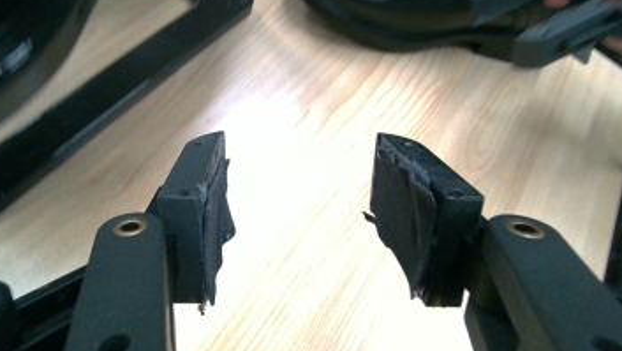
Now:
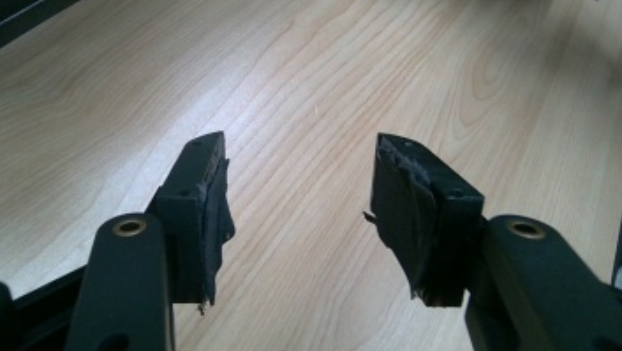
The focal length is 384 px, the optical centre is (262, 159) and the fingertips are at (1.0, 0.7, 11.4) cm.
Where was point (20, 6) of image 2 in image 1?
[94, 115]
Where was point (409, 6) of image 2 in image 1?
[409, 86]
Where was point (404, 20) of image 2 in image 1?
[404, 100]
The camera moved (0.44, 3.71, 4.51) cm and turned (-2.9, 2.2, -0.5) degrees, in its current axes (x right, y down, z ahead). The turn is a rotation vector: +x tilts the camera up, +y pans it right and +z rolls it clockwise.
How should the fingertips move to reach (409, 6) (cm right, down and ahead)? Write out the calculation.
Same point in image 1: (409, 86)
Lens distortion: small
Corrected for the turn = (409, 86) rotated by (2.9, -2.2, 0.5) degrees = (395, 68)
Parallax in y = 68 - 6 = 62 px
Pixels from centre = 68 - 159 = -91 px
Depth = (focal length * move down - pixels from centre * move ahead) / parallax = (384 * 3.71 - (-91) * 4.51) / 62 = (1424.64 - (-410.41)) / 62 = 1835.05 / 62 = 29.6 cm
Right of the camera = (x - centre x) * depth / focal length = (409 - 262) * 29.6 / 384 = 11.3 cm
Down from the camera = (y - centre y) * depth / focal length = (6 - 159) * 29.6 / 384 = -11.8 cm
Offset = (right, down, depth) - fingertips = (11.3, -11.8, 29.6) - (1.0, 0.7, 11.4) = (10.3, -12.5, 18.2) cm
If I closed now, would that point be between the fingertips? no
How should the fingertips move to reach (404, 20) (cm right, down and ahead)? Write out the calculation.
Same point in image 1: (404, 100)
Lens distortion: small
Corrected for the turn = (404, 100) rotated by (2.9, -2.2, 0.5) degrees = (389, 82)
Parallax in y = 82 - 20 = 62 px
Pixels from centre = 82 - 159 = -77 px
Depth = (focal length * move down - pixels from centre * move ahead) / parallax = (384 * 3.71 - (-77) * 4.51) / 62 = (1424.64 - (-347.27)) / 62 = 1771.91 / 62 = 28.6 cm
Right of the camera = (x - centre x) * depth / focal length = (404 - 262) * 28.6 / 384 = 10.6 cm
Down from the camera = (y - centre y) * depth / focal length = (20 - 159) * 28.6 / 384 = -10.4 cm
Offset = (right, down, depth) - fingertips = (10.6, -10.4, 28.6) - (1.0, 0.7, 11.4) = (9.6, -11.1, 17.2) cm
If I closed now, would that point be between the fingertips? no
